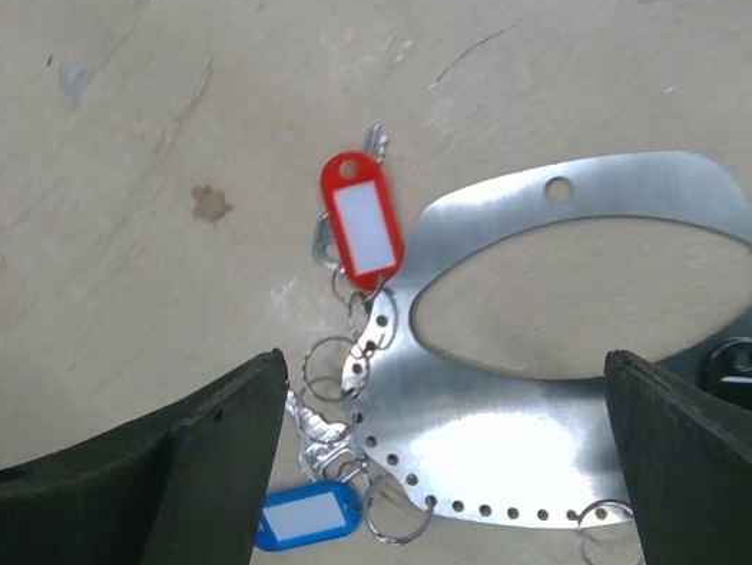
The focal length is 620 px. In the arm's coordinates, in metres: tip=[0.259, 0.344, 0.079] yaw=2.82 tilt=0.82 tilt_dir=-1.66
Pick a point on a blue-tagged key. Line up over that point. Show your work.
Blue-tagged key: at (310, 514)
Spot straight below the gripper: (493, 316)
Offset right in the image ~ -0.066 m
Offset up in the image ~ -0.074 m
Image right, in the arm's axes = (cos(yaw), sin(yaw)) = (cos(2.82), sin(2.82)) = (-0.949, 0.316)
Image up, in the arm's axes = (-sin(yaw), cos(yaw)) = (-0.316, -0.949)
Move = offset right * image right + offset up * image up = -0.066 * (-0.949, 0.316) + (-0.074) * (-0.316, -0.949) = (0.086, 0.049) m
New position = tip + move = (0.259, 0.344) + (0.086, 0.049) = (0.345, 0.393) m
Distance to move = sqrt(0.086**2 + 0.049**2) = 0.099 m
Already lined up (within 0.02 m)? 0.099 >= 0.02, so no
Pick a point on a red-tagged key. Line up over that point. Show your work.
Red-tagged key: at (364, 230)
Spot straight below the gripper: (493, 316)
Offset right in the image ~ -0.044 m
Offset up in the image ~ 0.030 m
Image right, in the arm's axes = (cos(yaw), sin(yaw)) = (cos(2.82), sin(2.82)) = (-0.949, 0.316)
Image up, in the arm's axes = (-sin(yaw), cos(yaw)) = (-0.316, -0.949)
Move = offset right * image right + offset up * image up = -0.044 * (-0.949, 0.316) + 0.030 * (-0.316, -0.949) = (0.032, -0.042) m
New position = tip + move = (0.259, 0.344) + (0.032, -0.042) = (0.291, 0.302) m
Distance to move = sqrt(0.032**2 + (-0.042)**2) = 0.053 m
Already lined up (within 0.02 m)? 0.053 >= 0.02, so no
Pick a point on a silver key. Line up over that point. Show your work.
Silver key: at (377, 139)
Spot straight below the gripper: (493, 316)
Offset right in the image ~ -0.040 m
Offset up in the image ~ 0.061 m
Image right, in the arm's axes = (cos(yaw), sin(yaw)) = (cos(2.82), sin(2.82)) = (-0.949, 0.316)
Image up, in the arm's axes = (-sin(yaw), cos(yaw)) = (-0.316, -0.949)
Move = offset right * image right + offset up * image up = -0.040 * (-0.949, 0.316) + 0.061 * (-0.316, -0.949) = (0.019, -0.071) m
New position = tip + move = (0.259, 0.344) + (0.019, -0.071) = (0.278, 0.273) m
Distance to move = sqrt(0.019**2 + (-0.071)**2) = 0.073 m
Already lined up (within 0.02 m)? 0.073 >= 0.02, so no
